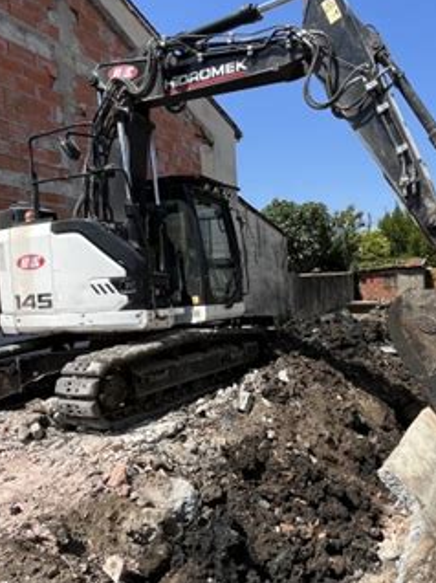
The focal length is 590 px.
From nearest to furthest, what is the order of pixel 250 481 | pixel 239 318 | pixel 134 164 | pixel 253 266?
pixel 250 481
pixel 134 164
pixel 239 318
pixel 253 266

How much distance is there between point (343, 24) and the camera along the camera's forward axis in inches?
218

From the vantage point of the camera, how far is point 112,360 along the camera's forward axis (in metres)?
5.41

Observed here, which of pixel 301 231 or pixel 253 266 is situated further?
pixel 301 231

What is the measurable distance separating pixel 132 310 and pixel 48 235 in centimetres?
113

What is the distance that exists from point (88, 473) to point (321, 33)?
439 cm

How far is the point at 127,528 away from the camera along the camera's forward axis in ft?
12.3

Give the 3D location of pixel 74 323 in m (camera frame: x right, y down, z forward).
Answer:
(-1.39, 0.33, 6.09)

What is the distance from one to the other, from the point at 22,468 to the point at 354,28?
4806mm

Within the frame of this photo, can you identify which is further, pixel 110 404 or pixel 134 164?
pixel 134 164

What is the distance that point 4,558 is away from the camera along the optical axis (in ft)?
10.8

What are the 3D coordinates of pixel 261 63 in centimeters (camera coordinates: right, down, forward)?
(44, -221, 584)

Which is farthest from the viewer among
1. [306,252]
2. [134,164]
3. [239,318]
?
[306,252]

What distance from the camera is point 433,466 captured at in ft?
13.8

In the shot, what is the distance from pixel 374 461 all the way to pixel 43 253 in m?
3.83

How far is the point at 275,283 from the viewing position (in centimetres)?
1786

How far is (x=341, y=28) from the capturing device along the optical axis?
5.56 meters

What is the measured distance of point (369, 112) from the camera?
540cm

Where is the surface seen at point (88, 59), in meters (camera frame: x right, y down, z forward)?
(-2.07, -3.81, 10.31)

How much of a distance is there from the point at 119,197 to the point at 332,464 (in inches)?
141

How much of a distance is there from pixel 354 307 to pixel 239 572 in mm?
15075

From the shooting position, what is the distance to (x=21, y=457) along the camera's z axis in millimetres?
5035

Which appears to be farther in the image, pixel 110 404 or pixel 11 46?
pixel 11 46
